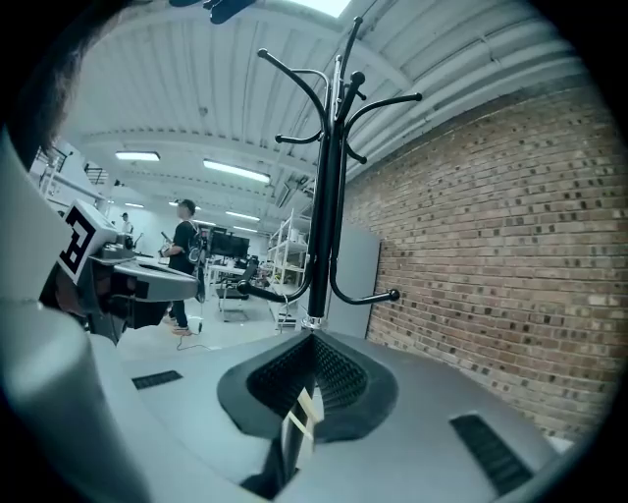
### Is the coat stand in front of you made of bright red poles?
No, the coat stand's poles are black.

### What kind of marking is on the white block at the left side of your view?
It has a bold black, blocky square pattern, like a printed visual marker.

### Quick sanity check: the rack at pixel (x=329, y=197) more than 0.5 ft out from the camera?
Yes

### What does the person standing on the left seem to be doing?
Holding something while standing in a workspace

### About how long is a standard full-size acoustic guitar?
About one metre

